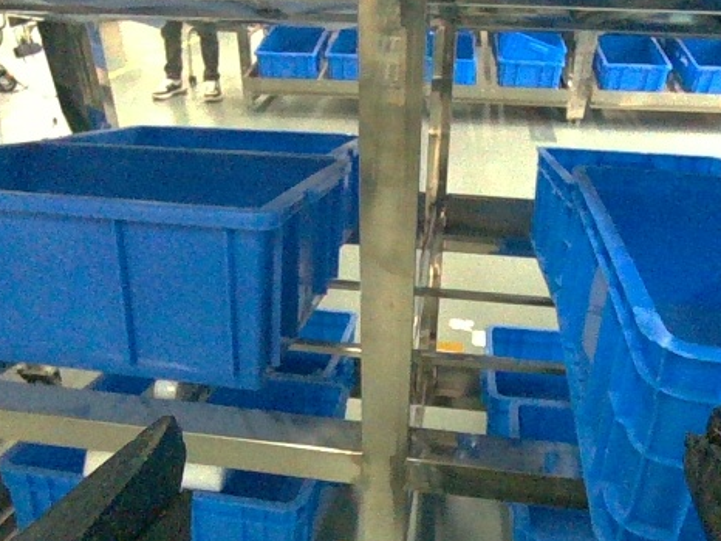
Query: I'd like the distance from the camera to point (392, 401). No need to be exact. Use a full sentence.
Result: Looking through the camera, point (392, 401) is about 48 cm away.
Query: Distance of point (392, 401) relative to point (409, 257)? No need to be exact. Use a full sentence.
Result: The distance of point (409, 257) from point (392, 401) is about 13 cm.
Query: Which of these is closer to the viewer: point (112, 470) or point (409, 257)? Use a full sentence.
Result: When point (112, 470) and point (409, 257) are compared by distance to the camera, the closer is point (112, 470).
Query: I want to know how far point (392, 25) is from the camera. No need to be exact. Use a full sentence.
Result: Seen from the camera, point (392, 25) lies at a depth of 35 cm.
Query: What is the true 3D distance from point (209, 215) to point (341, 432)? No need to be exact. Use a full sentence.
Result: Measured point to point, point (209, 215) and point (341, 432) are 22 cm apart.
